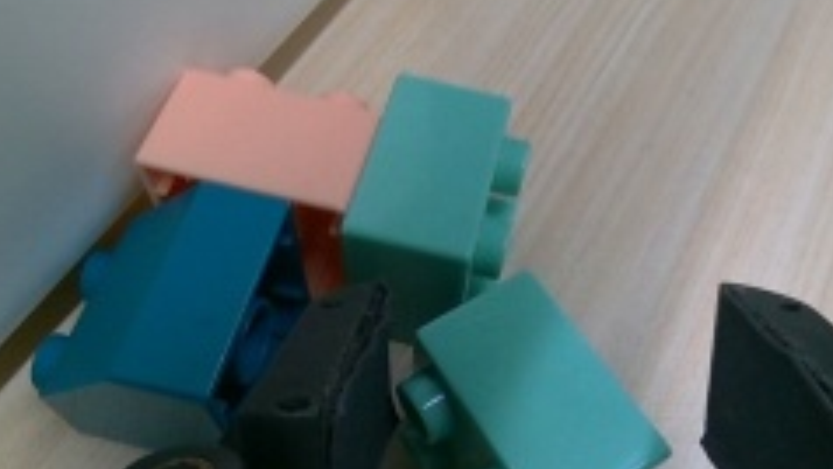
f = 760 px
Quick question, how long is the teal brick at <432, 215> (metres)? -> Maybe 0.04 metres.
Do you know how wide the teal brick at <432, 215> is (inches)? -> It measures about 1 inch.
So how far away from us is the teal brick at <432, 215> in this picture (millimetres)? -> Close to 109 millimetres.
